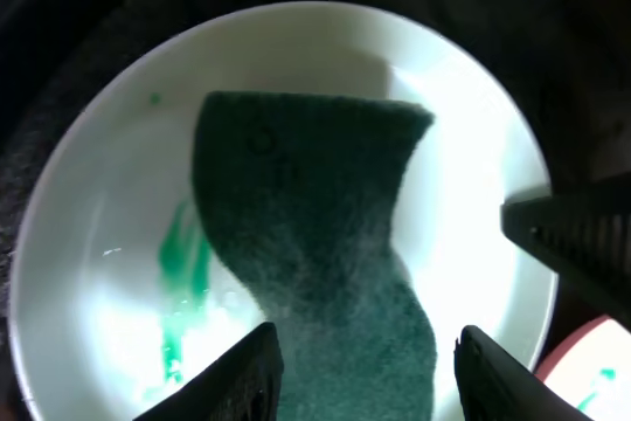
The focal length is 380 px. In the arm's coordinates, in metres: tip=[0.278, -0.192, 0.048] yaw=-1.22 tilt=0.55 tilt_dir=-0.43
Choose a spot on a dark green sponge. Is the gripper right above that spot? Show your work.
Dark green sponge: at (309, 235)
Going straight down, the gripper lands at: (307, 287)
Gap right in the image ≈ 0.001 m
Gap up in the image ≈ 0.021 m
Image right, in the arm's axes = (cos(yaw), sin(yaw)) = (cos(-1.22), sin(-1.22)) = (0.344, -0.939)
Image up, in the arm's axes = (-sin(yaw), cos(yaw)) = (0.939, 0.344)
Move = gap right · image right + gap up · image up = 0.001 · (0.344, -0.939) + 0.021 · (0.939, 0.344) = (0.020, 0.006) m
Goal = tip + move = (0.278, -0.192) + (0.020, 0.006) = (0.298, -0.186) m
Length of the move = √(0.020² + 0.006²) = 0.021 m
Lined up (within 0.02 m)? 0.021 ≥ 0.02, so no
